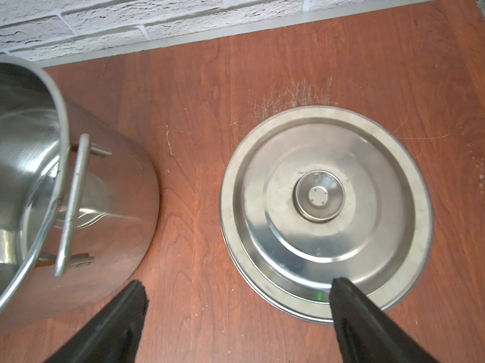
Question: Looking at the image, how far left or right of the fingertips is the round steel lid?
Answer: Approximately 96 millimetres to the right.

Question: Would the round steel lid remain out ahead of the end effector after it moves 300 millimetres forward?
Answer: no

